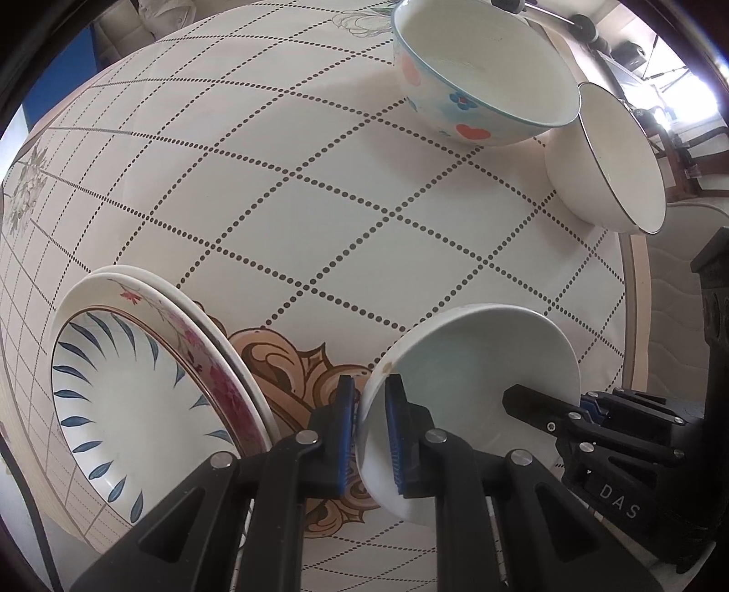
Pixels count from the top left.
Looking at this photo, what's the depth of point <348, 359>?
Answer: 156 mm, roughly.
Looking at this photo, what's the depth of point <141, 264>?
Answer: 141 mm, roughly.
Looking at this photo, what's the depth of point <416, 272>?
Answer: 155 mm, roughly.
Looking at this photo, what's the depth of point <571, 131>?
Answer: 105 mm, roughly.
